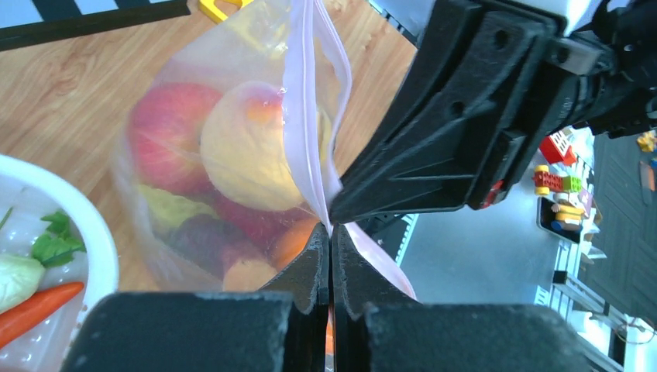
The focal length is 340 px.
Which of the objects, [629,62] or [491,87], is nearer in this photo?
[491,87]

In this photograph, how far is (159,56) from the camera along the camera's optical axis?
418mm

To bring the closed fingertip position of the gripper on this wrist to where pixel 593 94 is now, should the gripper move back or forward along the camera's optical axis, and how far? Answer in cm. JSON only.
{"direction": "forward", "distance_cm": 3.3}

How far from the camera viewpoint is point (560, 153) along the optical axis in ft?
2.402

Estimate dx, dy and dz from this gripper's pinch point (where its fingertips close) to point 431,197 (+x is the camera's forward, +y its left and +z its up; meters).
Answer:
(0.041, -0.056, 0.013)

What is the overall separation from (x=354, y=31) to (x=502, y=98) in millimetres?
477

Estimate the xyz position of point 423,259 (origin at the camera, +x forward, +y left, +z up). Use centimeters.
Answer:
(55.8, -14.8, -11.7)

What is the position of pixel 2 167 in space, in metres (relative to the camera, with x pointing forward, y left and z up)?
(0.225, 0.225, 0.015)

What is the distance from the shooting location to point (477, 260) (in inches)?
24.19

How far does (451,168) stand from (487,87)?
0.165ft

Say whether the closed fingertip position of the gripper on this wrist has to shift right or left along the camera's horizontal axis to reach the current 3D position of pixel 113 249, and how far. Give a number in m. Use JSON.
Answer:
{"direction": "left", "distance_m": 0.162}

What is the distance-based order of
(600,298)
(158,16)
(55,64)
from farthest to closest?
(600,298), (158,16), (55,64)

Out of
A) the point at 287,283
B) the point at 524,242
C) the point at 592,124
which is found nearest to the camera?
the point at 287,283

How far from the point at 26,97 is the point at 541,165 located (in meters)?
0.858

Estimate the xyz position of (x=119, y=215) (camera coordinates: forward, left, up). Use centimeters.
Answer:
(37.4, 24.2, -2.9)

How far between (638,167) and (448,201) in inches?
141.70

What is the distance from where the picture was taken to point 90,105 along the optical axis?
37.6cm

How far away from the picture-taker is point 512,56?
0.133 metres

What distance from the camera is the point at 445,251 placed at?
1.909 feet

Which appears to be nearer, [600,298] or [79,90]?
[79,90]

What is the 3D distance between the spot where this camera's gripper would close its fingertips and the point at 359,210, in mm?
29

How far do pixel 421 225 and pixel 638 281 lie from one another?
299.0cm

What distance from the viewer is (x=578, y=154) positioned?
823mm

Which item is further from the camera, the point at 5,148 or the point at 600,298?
the point at 600,298

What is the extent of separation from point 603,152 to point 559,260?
2.446m

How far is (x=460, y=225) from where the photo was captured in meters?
0.608

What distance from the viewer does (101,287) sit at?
23.7 cm
